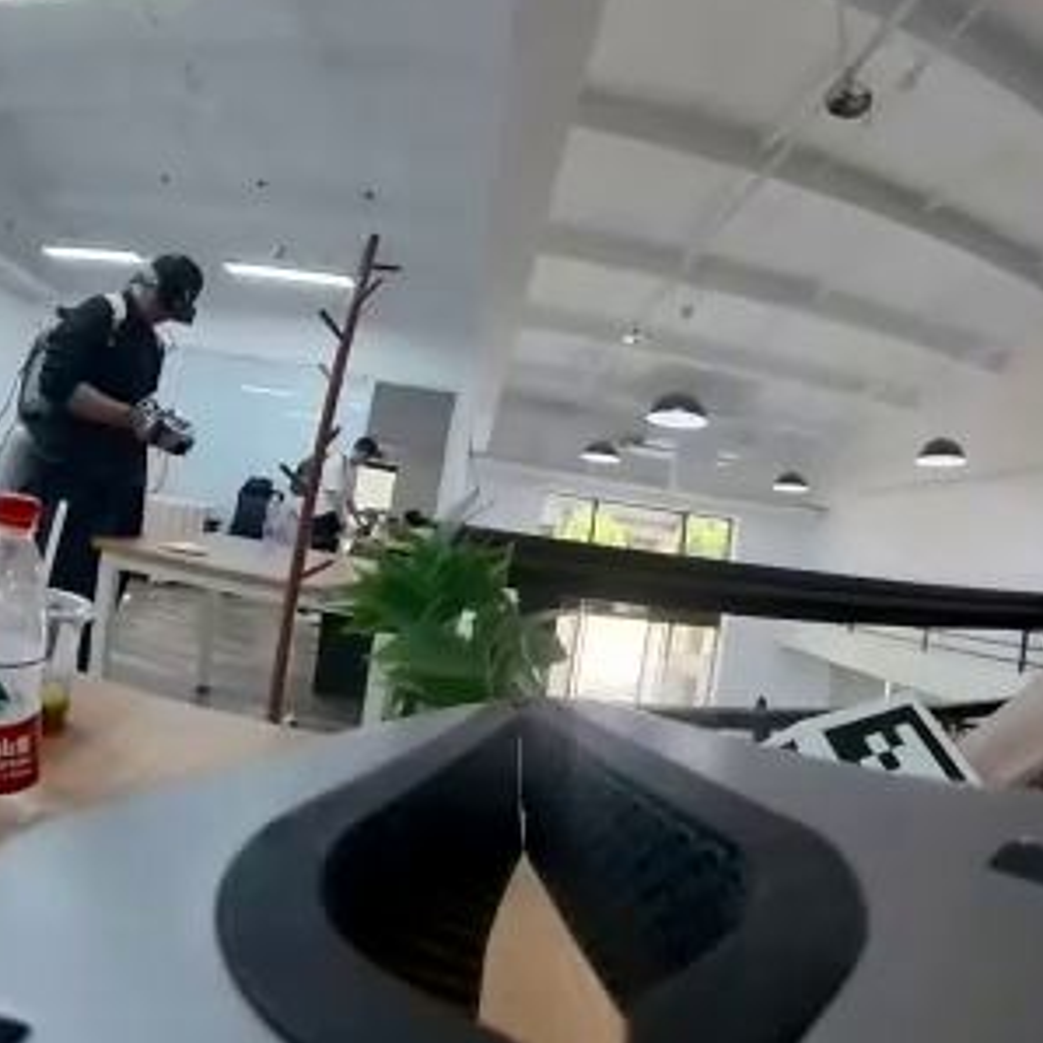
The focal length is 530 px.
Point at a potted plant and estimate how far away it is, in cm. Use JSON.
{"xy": [432, 600], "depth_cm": 40.9}
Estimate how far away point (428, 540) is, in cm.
44.0
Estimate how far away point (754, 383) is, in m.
6.486
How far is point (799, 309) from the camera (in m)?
4.875
